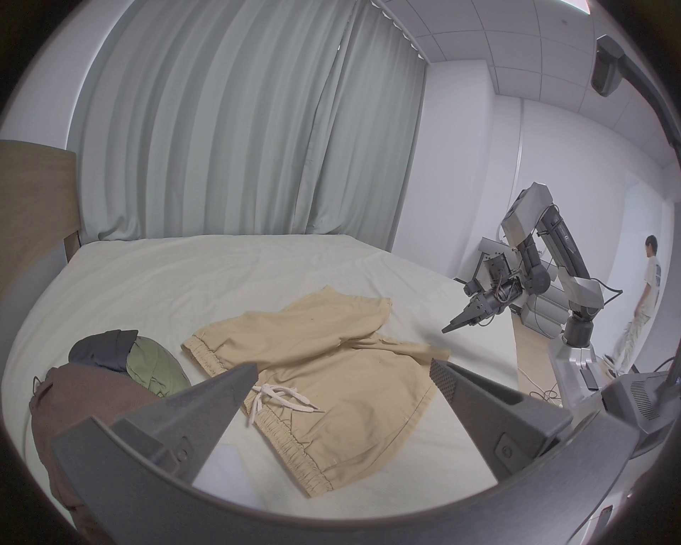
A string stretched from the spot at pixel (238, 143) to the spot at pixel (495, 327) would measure 157 cm.
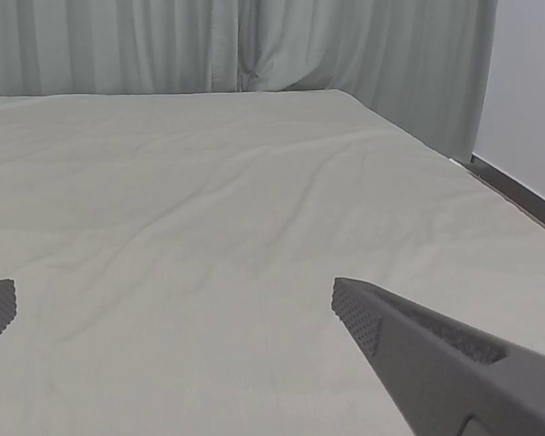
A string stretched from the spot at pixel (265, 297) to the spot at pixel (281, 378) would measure 12 cm.
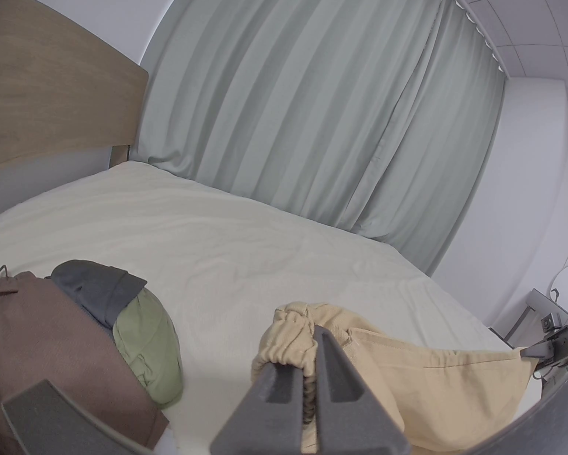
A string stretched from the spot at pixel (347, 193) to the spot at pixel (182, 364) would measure 127 cm.
